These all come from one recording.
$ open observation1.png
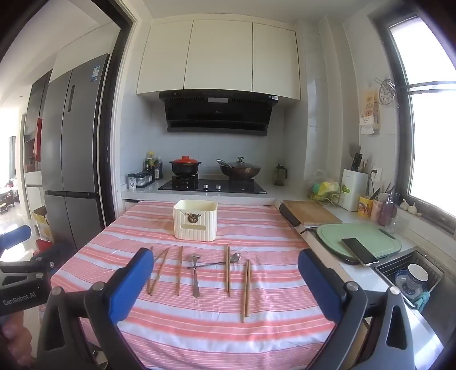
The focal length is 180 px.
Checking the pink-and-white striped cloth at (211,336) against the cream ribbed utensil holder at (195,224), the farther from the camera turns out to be the cream ribbed utensil holder.
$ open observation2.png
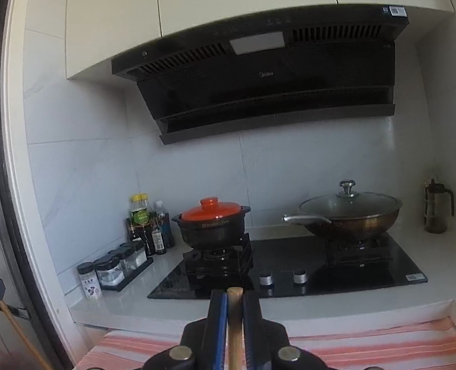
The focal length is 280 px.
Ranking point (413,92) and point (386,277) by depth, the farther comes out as point (413,92).
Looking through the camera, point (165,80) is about 91.0 centimeters away.
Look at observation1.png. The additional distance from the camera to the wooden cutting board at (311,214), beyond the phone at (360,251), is 33.5 centimeters.
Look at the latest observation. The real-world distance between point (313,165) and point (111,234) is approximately 80.2 centimeters.
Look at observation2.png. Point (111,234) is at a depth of 97.9 centimeters.
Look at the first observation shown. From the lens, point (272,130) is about 151.6 centimeters away.
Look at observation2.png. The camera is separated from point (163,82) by 91.7 centimeters.
